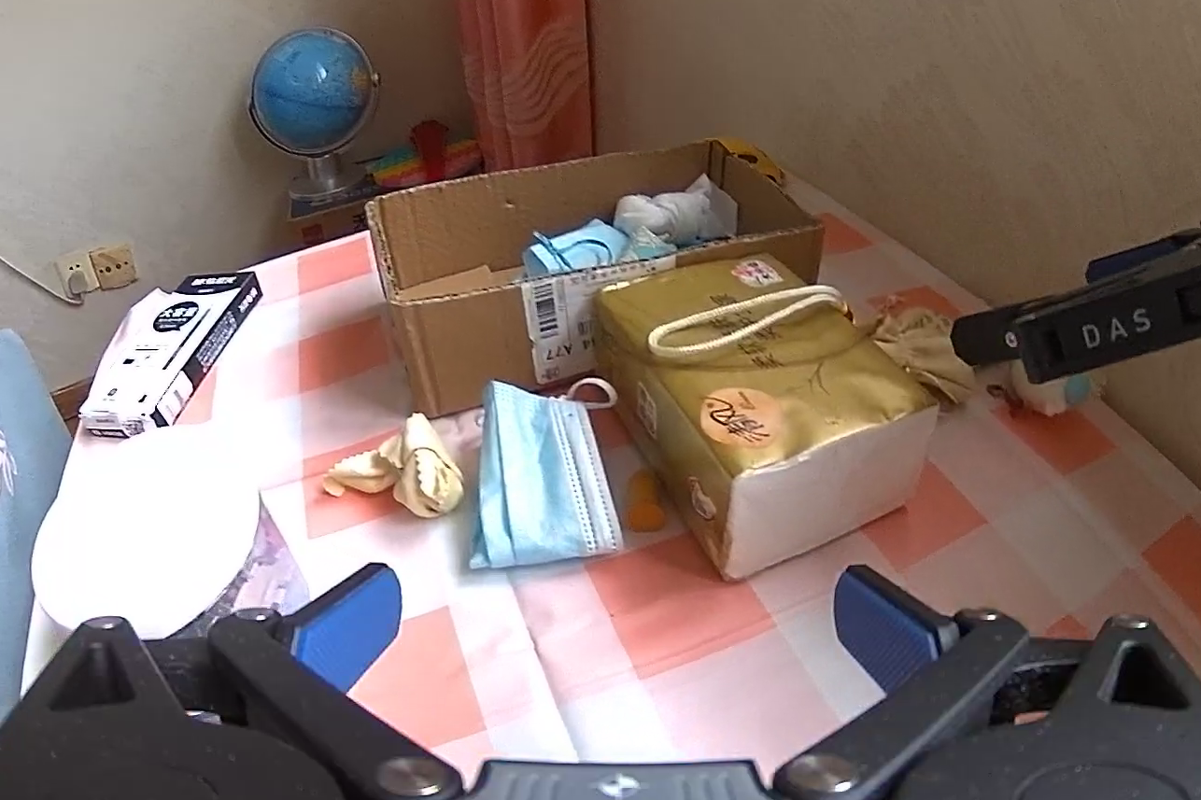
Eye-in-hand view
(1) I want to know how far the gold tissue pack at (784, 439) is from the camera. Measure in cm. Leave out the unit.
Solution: 23.6
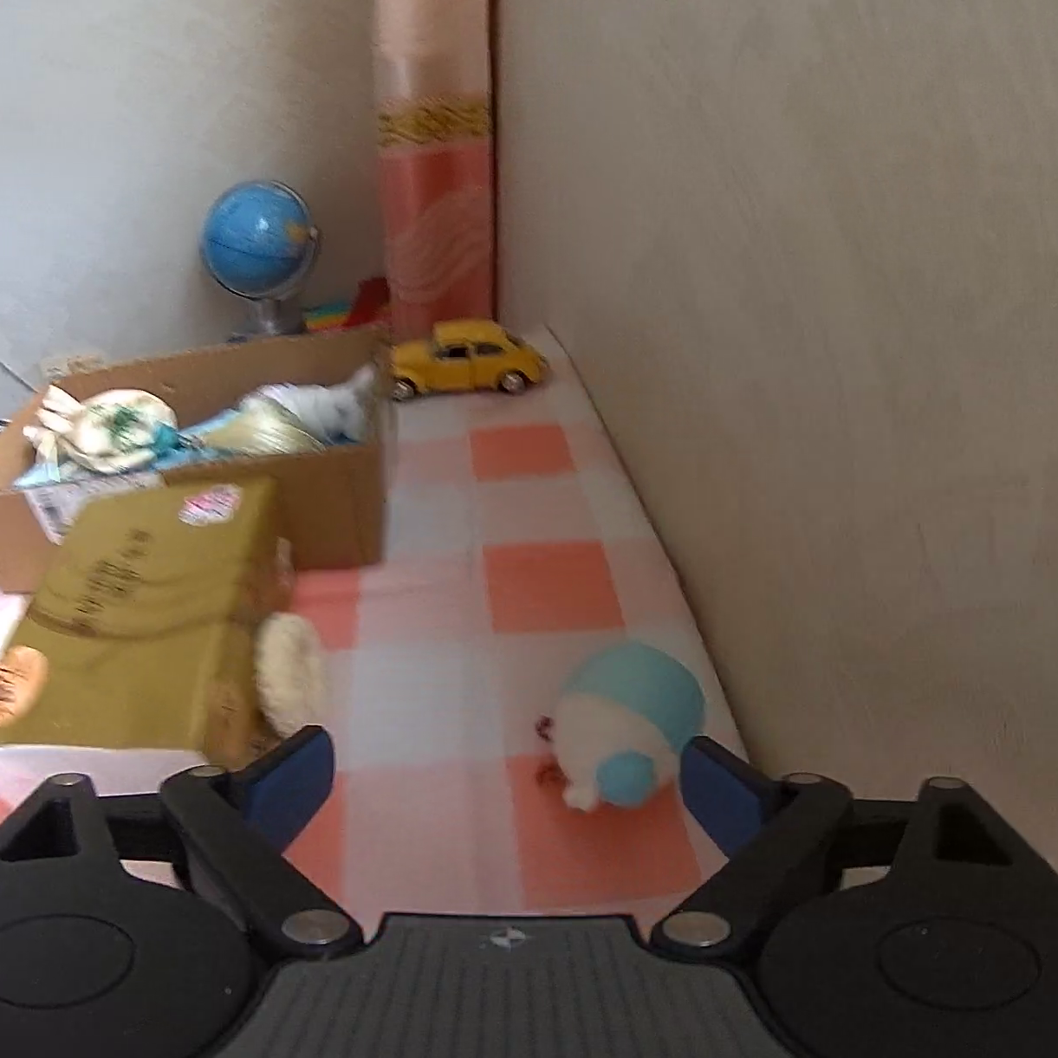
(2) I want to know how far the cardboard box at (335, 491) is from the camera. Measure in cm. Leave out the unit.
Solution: 25.8
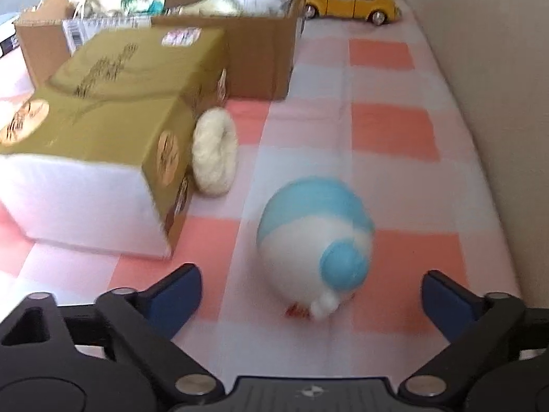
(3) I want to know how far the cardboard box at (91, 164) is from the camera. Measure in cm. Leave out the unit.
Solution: 13.1
